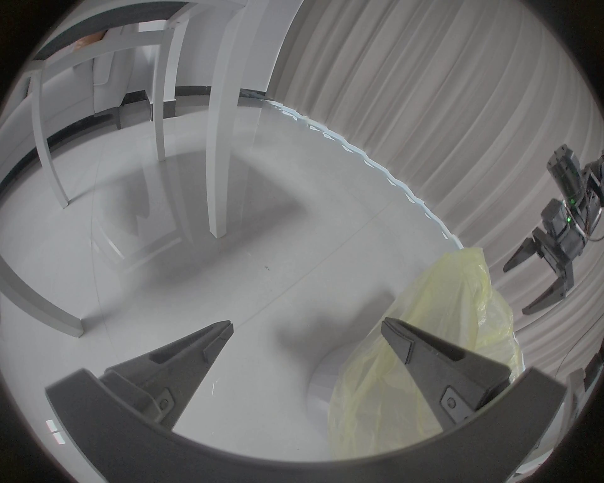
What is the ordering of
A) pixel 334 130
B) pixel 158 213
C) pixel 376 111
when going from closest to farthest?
1. pixel 158 213
2. pixel 376 111
3. pixel 334 130

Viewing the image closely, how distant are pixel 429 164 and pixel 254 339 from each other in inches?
53.08

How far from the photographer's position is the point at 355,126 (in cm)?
107.6

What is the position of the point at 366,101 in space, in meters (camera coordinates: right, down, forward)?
(0.483, -1.062, 0.942)

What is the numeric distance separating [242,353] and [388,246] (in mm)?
523

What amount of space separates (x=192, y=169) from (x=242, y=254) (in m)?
0.329

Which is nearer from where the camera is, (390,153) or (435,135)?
(435,135)

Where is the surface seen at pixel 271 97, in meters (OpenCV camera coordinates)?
(-0.337, -1.586, 1.396)

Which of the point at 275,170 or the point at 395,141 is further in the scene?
the point at 395,141

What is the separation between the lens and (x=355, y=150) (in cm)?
117.5

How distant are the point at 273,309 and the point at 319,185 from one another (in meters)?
0.467

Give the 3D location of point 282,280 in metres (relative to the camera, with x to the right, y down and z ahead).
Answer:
(-0.040, 0.073, 0.311)

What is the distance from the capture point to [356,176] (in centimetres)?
81.4

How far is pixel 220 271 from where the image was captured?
0.902ft

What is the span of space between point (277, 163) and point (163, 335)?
2.014 ft

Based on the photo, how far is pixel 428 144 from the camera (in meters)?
0.829

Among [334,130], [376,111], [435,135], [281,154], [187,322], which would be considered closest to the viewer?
[187,322]

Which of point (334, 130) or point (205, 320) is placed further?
point (334, 130)

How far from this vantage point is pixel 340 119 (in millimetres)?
1130

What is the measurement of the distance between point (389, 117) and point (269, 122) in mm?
847

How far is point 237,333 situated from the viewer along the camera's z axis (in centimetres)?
22.8

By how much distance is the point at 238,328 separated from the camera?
232 millimetres

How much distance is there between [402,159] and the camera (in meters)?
0.990
